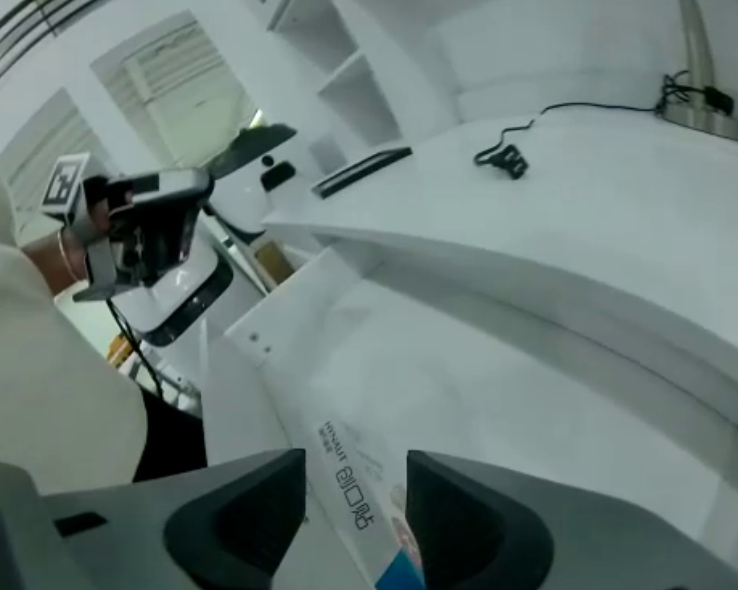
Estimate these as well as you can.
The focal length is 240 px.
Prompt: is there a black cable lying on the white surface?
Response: yes, there is

Prompt: Which one is closer up, the thin white packet at pixel 362,542 or the point at 425,351?
Response: the thin white packet at pixel 362,542

Prompt: Out of the point at 180,233 and the point at 375,500, which one is the farther away?
Response: the point at 180,233

Prompt: Estimate depth: the point at 377,476.
Response: roughly 0.179 m

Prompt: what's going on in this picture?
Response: a wrist or gripper camera looks into an open white drawer under a desk, with a printed white package near the gripper's dark jaws and a person holding another device on the left.

